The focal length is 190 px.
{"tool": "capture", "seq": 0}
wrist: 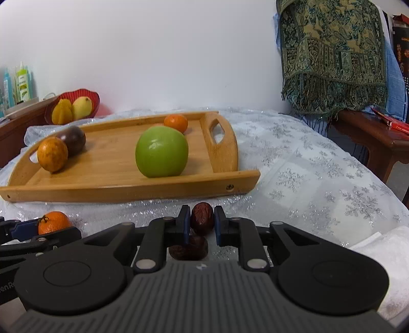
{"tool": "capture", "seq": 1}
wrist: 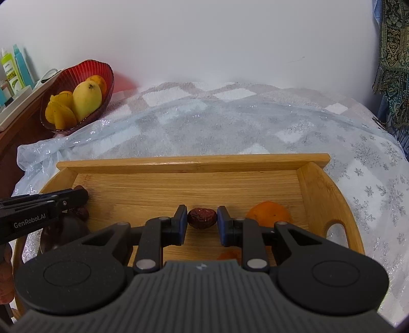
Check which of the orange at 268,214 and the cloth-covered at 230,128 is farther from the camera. the cloth-covered
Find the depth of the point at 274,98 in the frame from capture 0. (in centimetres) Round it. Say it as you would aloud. seventy-one centimetres
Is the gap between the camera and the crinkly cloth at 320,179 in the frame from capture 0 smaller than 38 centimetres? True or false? true
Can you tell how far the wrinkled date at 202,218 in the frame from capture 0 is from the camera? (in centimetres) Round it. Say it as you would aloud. thirteen centimetres
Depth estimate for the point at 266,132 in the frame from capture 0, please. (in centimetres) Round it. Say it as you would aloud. thirty-seven centimetres
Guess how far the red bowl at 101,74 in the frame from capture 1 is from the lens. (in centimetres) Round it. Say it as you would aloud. forty centimetres
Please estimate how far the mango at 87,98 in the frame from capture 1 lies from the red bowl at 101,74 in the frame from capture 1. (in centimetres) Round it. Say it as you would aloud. eleven centimetres
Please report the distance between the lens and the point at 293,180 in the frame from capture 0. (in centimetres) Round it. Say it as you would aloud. twenty-two centimetres
